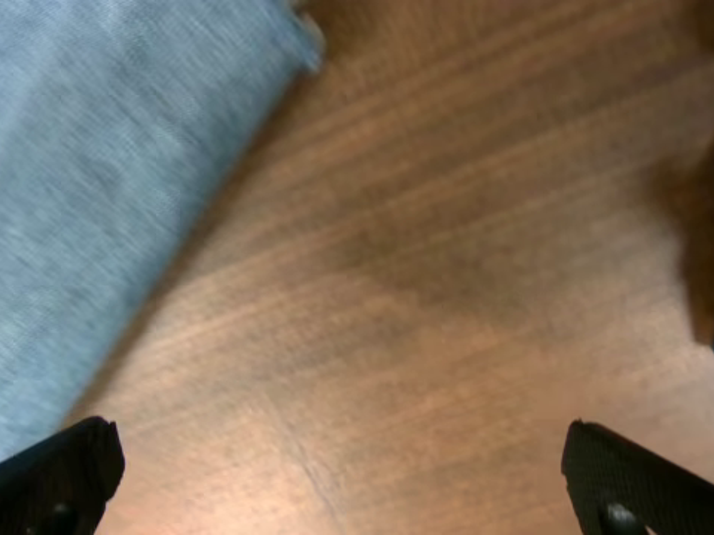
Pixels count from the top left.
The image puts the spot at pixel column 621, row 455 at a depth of 8 cm.
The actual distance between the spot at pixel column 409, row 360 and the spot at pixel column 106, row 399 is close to 11 cm.
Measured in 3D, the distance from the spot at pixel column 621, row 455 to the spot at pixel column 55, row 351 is 17 cm.
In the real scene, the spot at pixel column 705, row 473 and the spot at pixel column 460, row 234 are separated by 11 cm, point to point.
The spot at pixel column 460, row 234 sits 14 cm from the camera.
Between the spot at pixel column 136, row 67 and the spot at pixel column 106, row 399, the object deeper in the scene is the spot at pixel column 106, row 399.
